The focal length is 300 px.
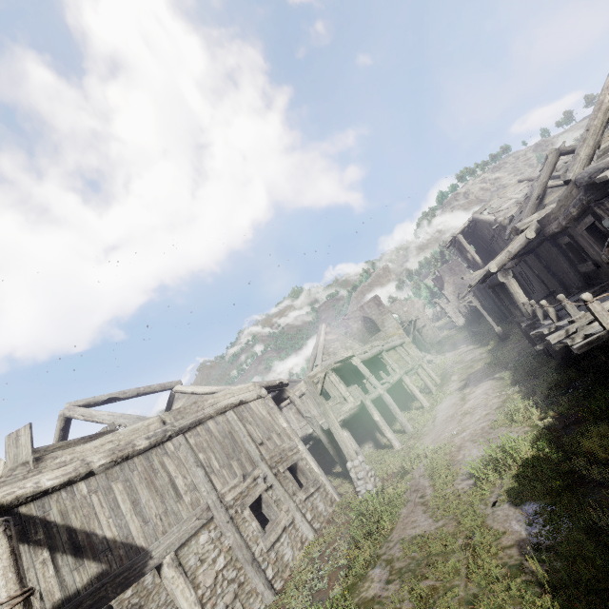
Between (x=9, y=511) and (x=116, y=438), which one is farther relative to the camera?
(x=116, y=438)

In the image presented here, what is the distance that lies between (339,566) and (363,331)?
3237 centimetres

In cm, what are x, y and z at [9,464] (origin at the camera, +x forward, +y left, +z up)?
(677, 655, -356)

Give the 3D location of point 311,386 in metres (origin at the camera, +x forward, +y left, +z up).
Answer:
(12.43, -0.29, -3.36)

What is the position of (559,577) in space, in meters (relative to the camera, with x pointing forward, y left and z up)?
(3.72, -3.11, -3.33)

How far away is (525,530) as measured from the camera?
16.3 feet

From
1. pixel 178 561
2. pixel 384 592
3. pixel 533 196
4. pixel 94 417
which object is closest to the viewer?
pixel 384 592

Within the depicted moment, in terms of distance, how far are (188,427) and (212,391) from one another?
4613mm

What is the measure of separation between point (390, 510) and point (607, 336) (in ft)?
21.3

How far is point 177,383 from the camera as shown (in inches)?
634

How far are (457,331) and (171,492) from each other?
5389 centimetres

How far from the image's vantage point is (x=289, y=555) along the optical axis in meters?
9.22

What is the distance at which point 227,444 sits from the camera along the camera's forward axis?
10.5 m

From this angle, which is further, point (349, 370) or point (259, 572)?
point (349, 370)

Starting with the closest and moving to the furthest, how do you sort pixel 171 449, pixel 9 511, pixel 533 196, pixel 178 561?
1. pixel 9 511
2. pixel 178 561
3. pixel 171 449
4. pixel 533 196

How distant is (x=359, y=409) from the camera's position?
55.7ft

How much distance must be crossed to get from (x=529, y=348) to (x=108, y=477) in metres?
21.9

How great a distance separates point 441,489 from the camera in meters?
7.97

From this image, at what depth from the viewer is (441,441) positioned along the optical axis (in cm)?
1162

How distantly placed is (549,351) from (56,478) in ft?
53.5

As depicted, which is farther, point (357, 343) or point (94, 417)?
point (357, 343)

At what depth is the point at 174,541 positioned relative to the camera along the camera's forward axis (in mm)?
7383

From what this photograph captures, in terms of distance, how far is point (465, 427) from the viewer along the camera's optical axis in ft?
37.7
